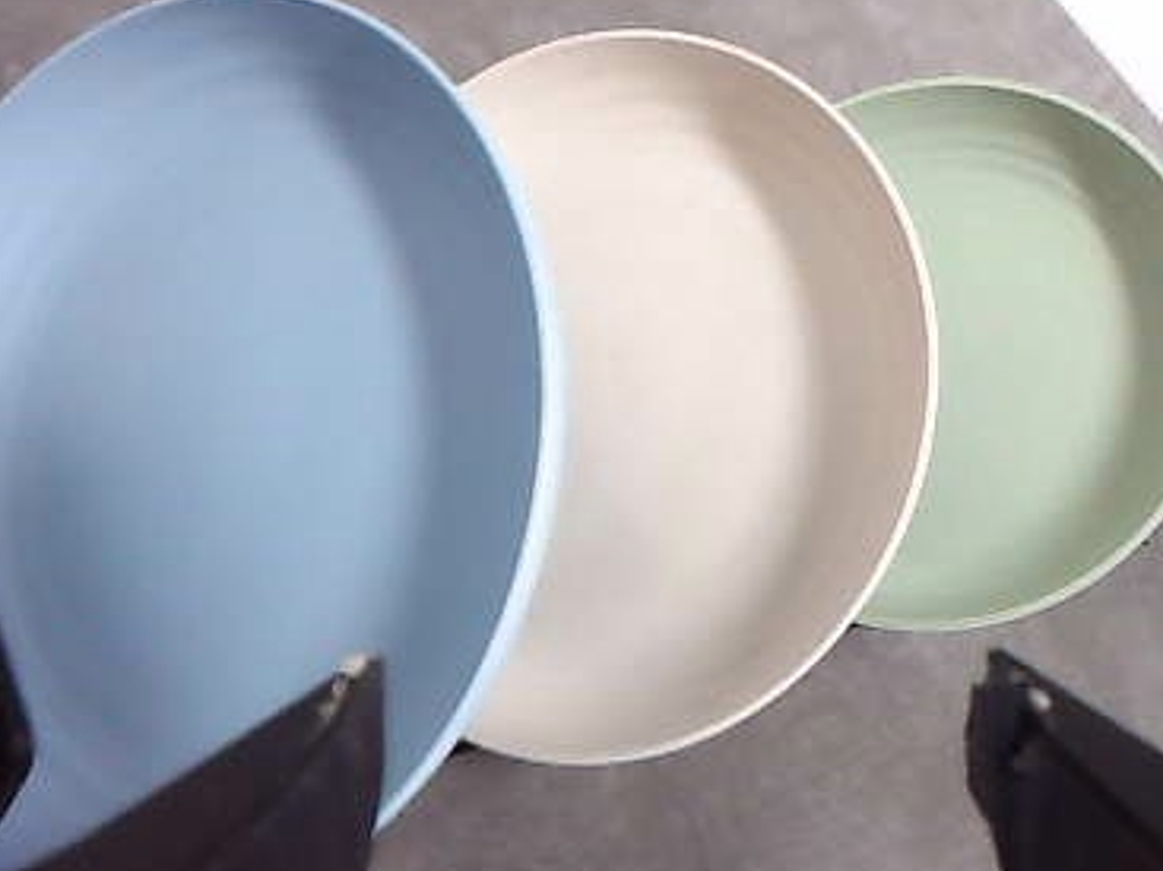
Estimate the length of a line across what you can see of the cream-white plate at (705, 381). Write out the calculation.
Actual span ≈ 18.7 cm
Edge pixels: (699, 39), (702, 739)
Apparent span = √((702 - 699)² + (739 - 39)²) = 700 px
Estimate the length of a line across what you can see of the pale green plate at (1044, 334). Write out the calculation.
Actual span ≈ 18.5 cm
Edge pixels: (1031, 91), (1044, 610)
Apparent span = √((1044 - 1031)² + (610 - 91)²) = 519 px
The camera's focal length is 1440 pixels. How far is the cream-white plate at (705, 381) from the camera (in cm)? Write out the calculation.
Distance from the camera = focal length × actual span / apparent span = 1440 × 18.7 / 700 = 38.5 cm
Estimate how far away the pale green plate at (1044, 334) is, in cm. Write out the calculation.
Distance from the camera = focal length × actual span / apparent span = 1440 × 18.5 / 519 = 51.3 cm
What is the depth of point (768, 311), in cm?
39.2
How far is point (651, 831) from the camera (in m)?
0.438
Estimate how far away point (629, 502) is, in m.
0.403
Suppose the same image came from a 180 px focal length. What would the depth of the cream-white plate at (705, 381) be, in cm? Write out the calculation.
Distance from the camera = focal length × actual span / apparent span = 180 × 18.7 / 700 = 4.8 cm
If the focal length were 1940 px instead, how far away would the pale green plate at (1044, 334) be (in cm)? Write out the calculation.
Distance from the camera = focal length × actual span / apparent span = 1940 × 18.5 / 519 = 69.2 cm
